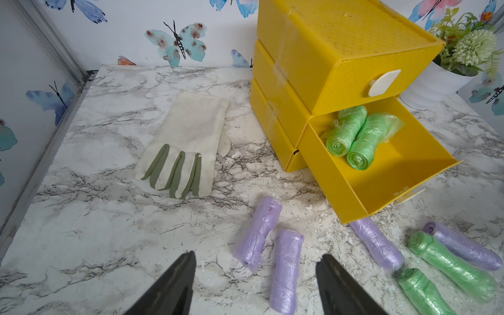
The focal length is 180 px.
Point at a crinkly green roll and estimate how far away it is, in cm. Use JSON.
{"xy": [349, 122], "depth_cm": 29.1}
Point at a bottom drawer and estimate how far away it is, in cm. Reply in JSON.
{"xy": [412, 158], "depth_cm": 30.9}
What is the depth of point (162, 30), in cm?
44.9
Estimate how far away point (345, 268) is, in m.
0.29
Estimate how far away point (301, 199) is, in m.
0.34
